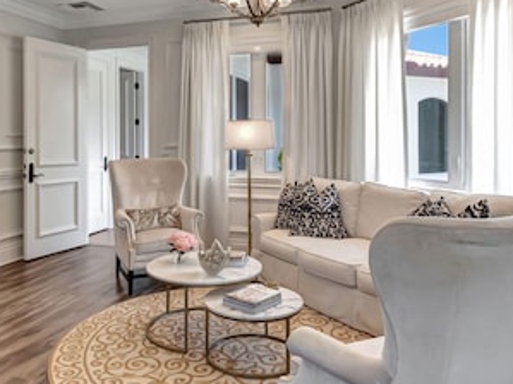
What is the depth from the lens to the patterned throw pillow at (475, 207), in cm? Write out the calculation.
Opposite edges: (457, 213), (490, 213)
Physical size across the line of sight ≈ 18.5 cm
Apparent size = 490 - 457 = 33 px
Focal length ≈ 500 px
Depth = focal length · physical size / apparent size = 500 · 18.5 / 33 = 280.3 cm
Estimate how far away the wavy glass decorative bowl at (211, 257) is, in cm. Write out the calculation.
Opposite edges: (201, 268), (226, 248)
Physical size across the line of sight ≈ 18.5 cm
Apparent size = √((226 - 201)² + (268 - 248)²) = 32 px
Depth = focal length · physical size / apparent size = 500 · 18.5 / 32 = 289.1 cm
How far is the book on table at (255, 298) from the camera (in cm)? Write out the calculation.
Opposite edges: (227, 306), (279, 290)
Physical size across the line of sight ≈ 27.9 cm
Apparent size = √((279 - 227)² + (306 - 290)²) = 54 px
Depth = focal length · physical size / apparent size = 500 · 27.9 / 54 = 258.3 cm
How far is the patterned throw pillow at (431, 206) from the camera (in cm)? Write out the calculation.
Opposite edges: (410, 213), (452, 214)
Physical size across the line of sight ≈ 26.6 cm
Apparent size = √((452 - 410)² + (214 - 213)²) = 42 px
Depth = focal length · physical size / apparent size = 500 · 26.6 / 42 = 316.7 cm
